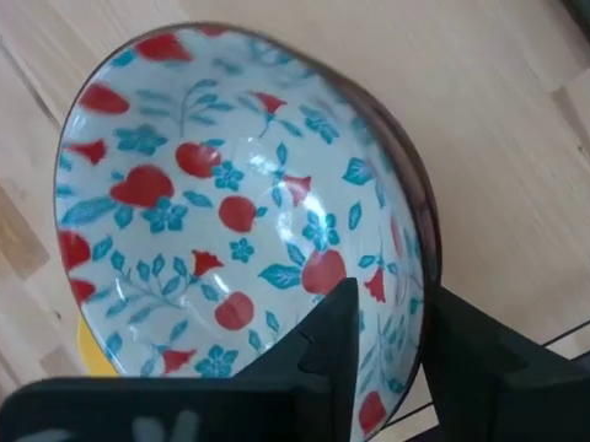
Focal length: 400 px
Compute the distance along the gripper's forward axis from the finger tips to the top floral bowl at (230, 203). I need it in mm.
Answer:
42 millimetres
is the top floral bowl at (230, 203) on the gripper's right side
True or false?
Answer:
false
